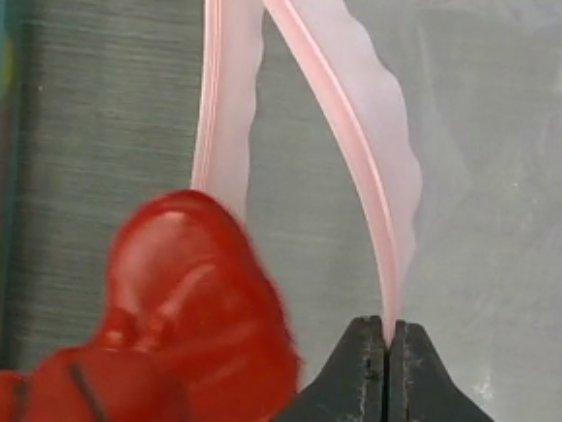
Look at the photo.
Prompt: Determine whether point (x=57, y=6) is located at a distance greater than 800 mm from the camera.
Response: no

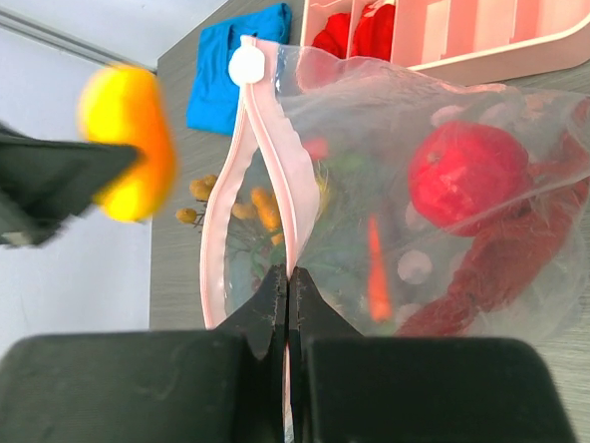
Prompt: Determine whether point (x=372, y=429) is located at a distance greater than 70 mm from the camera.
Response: no

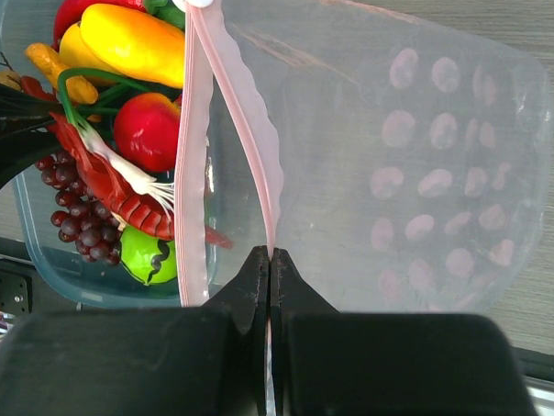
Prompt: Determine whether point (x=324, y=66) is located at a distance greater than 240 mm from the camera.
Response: yes

